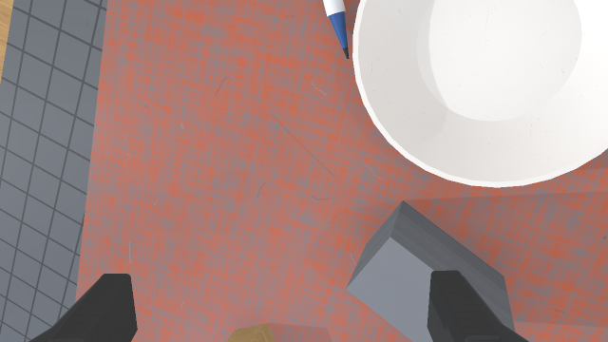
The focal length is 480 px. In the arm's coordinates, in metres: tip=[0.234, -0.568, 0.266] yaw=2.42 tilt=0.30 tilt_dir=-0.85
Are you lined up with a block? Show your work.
Block: at (409, 267)
Where the gripper would land: (385, 149)
Gap right in the picture ≈ 0.021 m
Gap up in the picture ≈ -0.047 m
Picture right, in the arm's axes = (cos(yaw), sin(yaw)) = (cos(2.42), sin(2.42)) = (-0.751, 0.661)
Picture up, in the arm's axes = (-sin(yaw), cos(yaw)) = (-0.661, -0.751)
Move = gap right · picture right + gap up · picture up = 0.021 · (-0.751, 0.661) + (-0.047) · (-0.661, -0.751) = (0.015, 0.049) m
Goal = tip + move = (0.234, -0.568) + (0.015, 0.049) = (0.249, -0.519) m
Length of the move = √(0.015² + 0.049²) = 0.051 m
Lined up (within 0.02 m)? 0.051 ≥ 0.02, so no
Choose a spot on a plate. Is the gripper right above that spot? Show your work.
Plate: at (486, 85)
Where the gripper would land: (385, 149)
Gap right in the picture ≈ 0.054 m
Gap up in the picture ≈ 0.039 m
Picture right, in the arm's axes = (cos(yaw), sin(yaw)) = (cos(2.42), sin(2.42)) = (-0.751, 0.661)
Picture up, in the arm's axes = (-sin(yaw), cos(yaw)) = (-0.661, -0.751)
Move = gap right · picture right + gap up · picture up = 0.054 · (-0.751, 0.661) + 0.039 · (-0.661, -0.751) = (-0.066, 0.006) m
Goal = tip + move = (0.234, -0.568) + (-0.066, 0.006) = (0.168, -0.562) m
Length of the move = √((-0.066)² + 0.006²) = 0.066 m
Lined up (within 0.02 m)? 0.066 ≥ 0.02, so no
